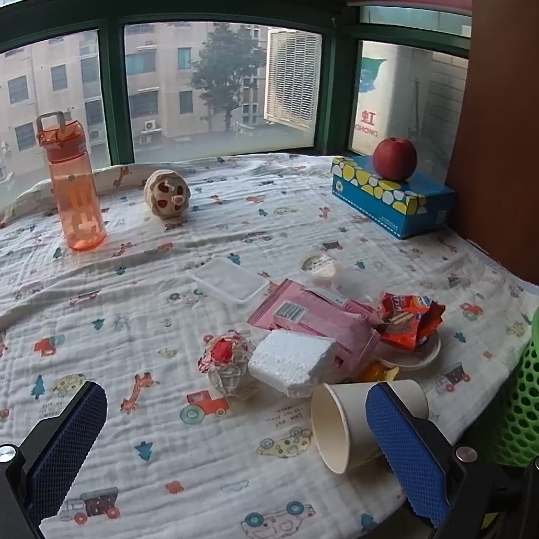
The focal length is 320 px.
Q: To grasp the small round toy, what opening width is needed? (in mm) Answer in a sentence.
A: The real width of the small round toy is roughly 86 mm.
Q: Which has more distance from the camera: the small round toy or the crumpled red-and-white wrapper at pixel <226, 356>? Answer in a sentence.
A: Comparing the crumpled red-and-white wrapper at pixel <226, 356> with the small round toy, the object at greater depth is the small round toy.
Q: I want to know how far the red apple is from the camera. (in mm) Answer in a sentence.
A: Looking through the camera, the red apple is about 491 mm away.
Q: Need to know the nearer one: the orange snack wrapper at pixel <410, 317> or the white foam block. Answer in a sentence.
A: Out of the orange snack wrapper at pixel <410, 317> and the white foam block, closest to the camera is the white foam block.
